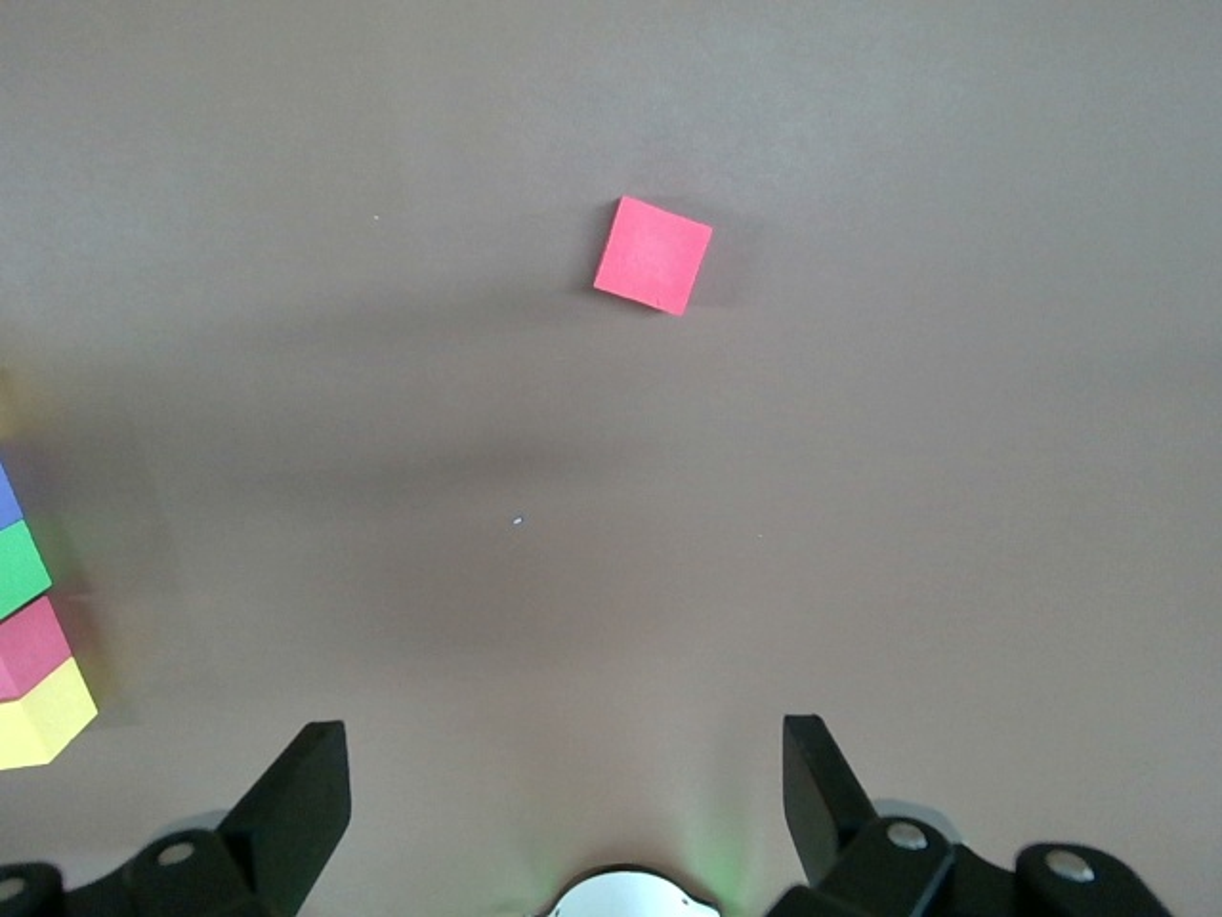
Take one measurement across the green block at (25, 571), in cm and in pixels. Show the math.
Actual size ≈ 6.3 cm
Endpoints: (25, 524), (25, 604)
Size in pixels = 604 - 524 = 80 px
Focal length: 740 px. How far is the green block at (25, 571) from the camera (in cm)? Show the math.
Depth = focal length * actual size / size in pixels = 740 * 6.3 / 80 = 58.3 cm
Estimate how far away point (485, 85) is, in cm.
48.8
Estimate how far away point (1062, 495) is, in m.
0.591
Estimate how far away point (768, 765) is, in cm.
67.4
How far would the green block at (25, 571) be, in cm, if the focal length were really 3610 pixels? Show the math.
Depth = focal length * actual size / size in pixels = 3610 * 6.3 / 80 = 284.3 cm
